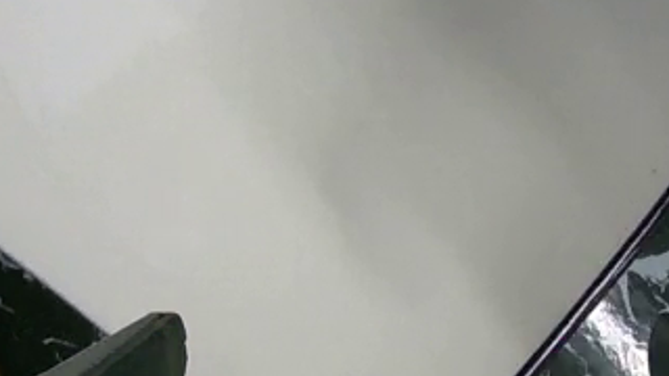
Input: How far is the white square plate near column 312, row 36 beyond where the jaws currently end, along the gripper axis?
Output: The white square plate near column 312, row 36: 8.4 cm.
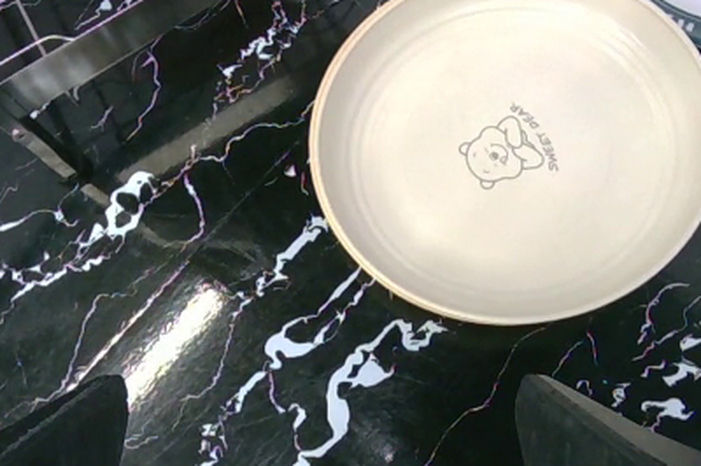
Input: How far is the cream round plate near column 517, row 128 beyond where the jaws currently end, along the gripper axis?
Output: The cream round plate near column 517, row 128: 23.2 cm.
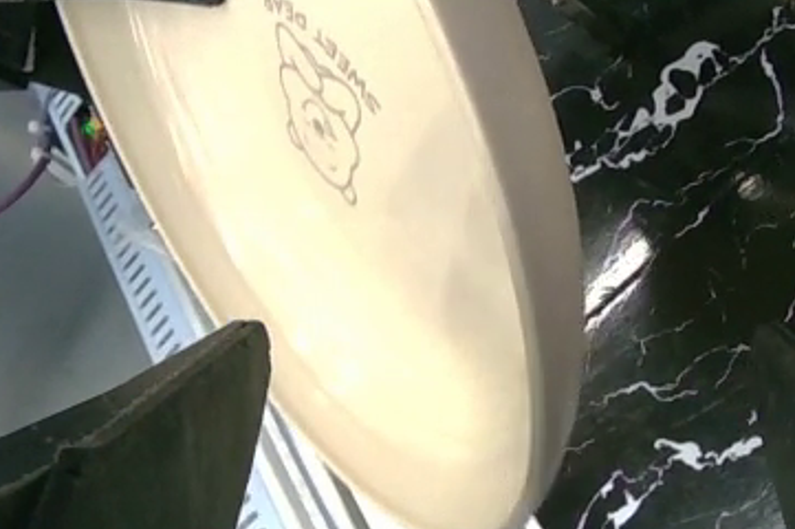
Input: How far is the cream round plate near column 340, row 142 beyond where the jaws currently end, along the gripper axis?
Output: The cream round plate near column 340, row 142: 6.0 cm.
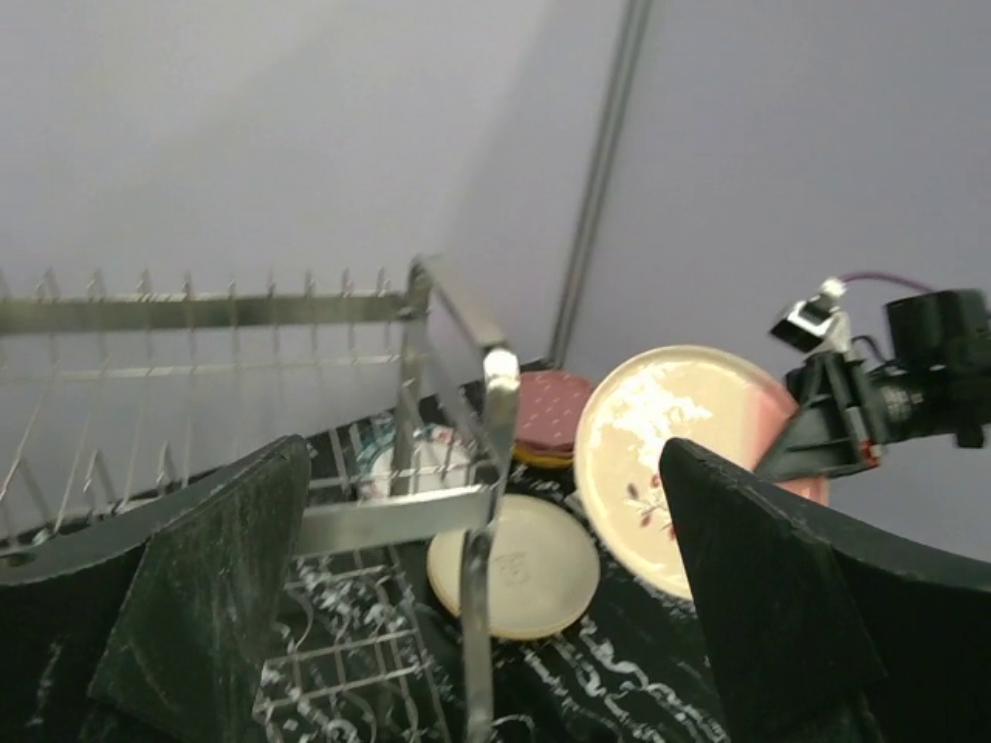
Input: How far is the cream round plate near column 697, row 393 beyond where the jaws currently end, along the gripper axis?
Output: The cream round plate near column 697, row 393: 24.1 cm.
